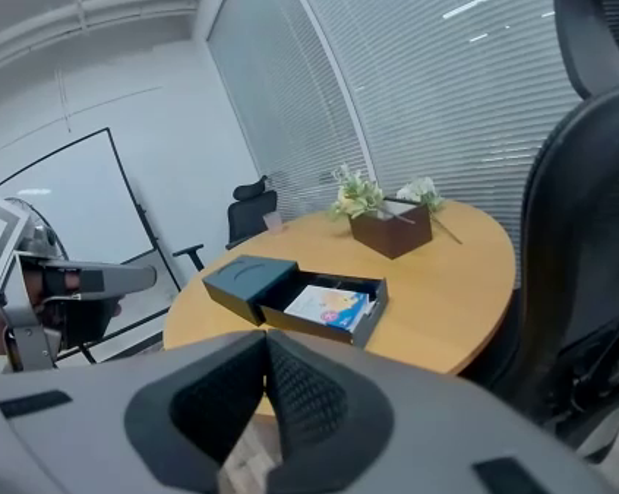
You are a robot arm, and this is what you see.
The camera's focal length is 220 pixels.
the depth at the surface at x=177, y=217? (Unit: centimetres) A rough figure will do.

Roughly 156 centimetres.

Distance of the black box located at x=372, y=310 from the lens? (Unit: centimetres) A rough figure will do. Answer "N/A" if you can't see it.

Approximately 34 centimetres.

